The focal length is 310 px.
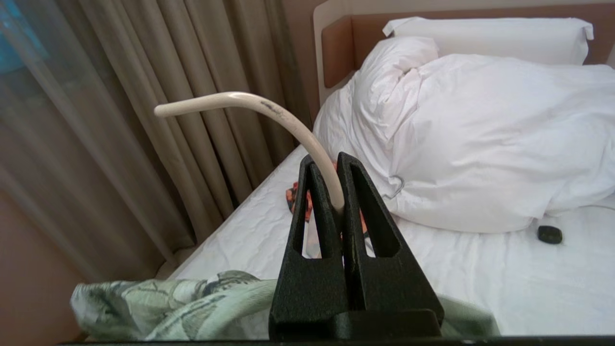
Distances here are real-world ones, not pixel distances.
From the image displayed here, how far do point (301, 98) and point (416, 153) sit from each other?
1.393m

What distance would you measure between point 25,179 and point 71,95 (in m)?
0.391

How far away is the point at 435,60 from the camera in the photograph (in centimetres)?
108.1

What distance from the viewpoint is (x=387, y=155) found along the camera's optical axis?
1038 millimetres

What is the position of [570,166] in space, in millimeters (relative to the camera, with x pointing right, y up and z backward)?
(716, 19, -836)

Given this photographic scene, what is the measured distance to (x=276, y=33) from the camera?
1965 millimetres

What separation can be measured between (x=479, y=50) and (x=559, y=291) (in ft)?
2.924

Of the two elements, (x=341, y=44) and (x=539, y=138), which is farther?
(x=341, y=44)

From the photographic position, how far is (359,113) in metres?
1.100

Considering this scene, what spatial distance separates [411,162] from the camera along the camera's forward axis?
0.981 meters

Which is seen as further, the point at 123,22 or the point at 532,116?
the point at 123,22

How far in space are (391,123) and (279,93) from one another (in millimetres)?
1255

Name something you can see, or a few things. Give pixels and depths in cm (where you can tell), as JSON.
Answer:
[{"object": "orange-red garment", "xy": [292, 197]}, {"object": "bunched duvet", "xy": [480, 135], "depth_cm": 88.5}, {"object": "hanger", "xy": [269, 108]}, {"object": "shirt", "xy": [168, 298]}, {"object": "bed", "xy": [480, 268], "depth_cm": 86.3}]

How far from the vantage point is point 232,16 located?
5.795 ft

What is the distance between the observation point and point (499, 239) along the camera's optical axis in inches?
36.45

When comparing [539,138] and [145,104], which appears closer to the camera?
[539,138]

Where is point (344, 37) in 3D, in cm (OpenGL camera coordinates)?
(18.2, 70.9, -160.1)

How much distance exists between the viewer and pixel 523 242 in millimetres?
904
